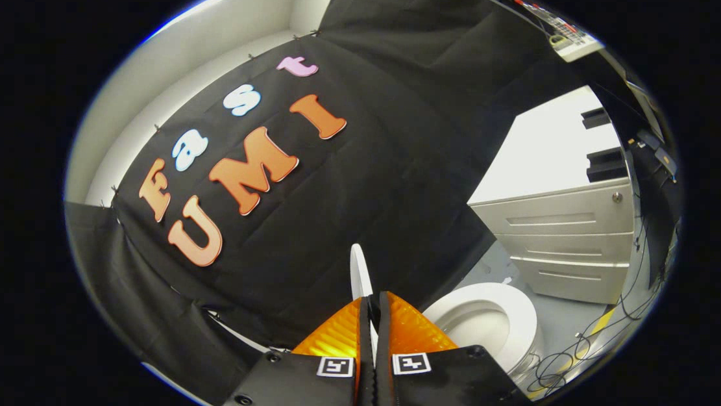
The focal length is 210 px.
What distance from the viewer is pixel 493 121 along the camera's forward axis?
108.3 centimetres

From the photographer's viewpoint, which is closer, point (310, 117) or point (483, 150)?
point (310, 117)

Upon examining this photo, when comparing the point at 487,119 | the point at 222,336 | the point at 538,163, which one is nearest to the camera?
the point at 538,163

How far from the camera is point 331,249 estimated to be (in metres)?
0.968

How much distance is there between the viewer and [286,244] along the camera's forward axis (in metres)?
0.927

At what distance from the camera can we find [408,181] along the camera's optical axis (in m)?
1.053

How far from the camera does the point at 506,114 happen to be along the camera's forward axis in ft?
3.461

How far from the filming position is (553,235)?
0.985 feet

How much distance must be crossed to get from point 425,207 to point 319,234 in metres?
0.554

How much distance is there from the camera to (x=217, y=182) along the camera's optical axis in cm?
86.4

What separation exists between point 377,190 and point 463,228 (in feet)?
1.856

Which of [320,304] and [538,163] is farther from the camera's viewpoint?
[320,304]

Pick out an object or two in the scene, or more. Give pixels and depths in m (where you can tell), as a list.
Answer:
- open toilet bowl (494, 321)
- black cloth wall (368, 166): 1.017 m
- toilet lid (359, 273)

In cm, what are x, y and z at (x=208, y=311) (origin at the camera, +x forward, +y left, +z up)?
(82.2, 88.8, -68.5)

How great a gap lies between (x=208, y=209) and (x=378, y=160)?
35.12 inches

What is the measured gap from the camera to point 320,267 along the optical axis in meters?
0.959

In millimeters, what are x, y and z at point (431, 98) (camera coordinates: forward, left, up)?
(1082, -409, 725)

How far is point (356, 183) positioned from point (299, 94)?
25.44 inches
